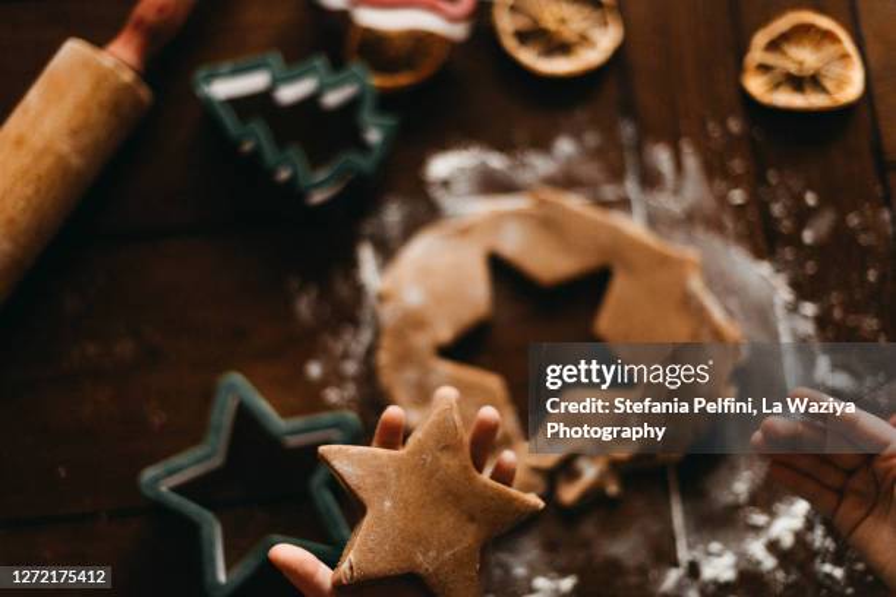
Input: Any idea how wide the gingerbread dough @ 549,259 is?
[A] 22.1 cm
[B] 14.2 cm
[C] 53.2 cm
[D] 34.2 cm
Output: [B] 14.2 cm
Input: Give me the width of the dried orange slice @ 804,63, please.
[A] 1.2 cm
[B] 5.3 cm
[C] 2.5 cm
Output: [B] 5.3 cm
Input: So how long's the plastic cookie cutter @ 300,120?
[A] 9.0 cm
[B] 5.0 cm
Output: [A] 9.0 cm
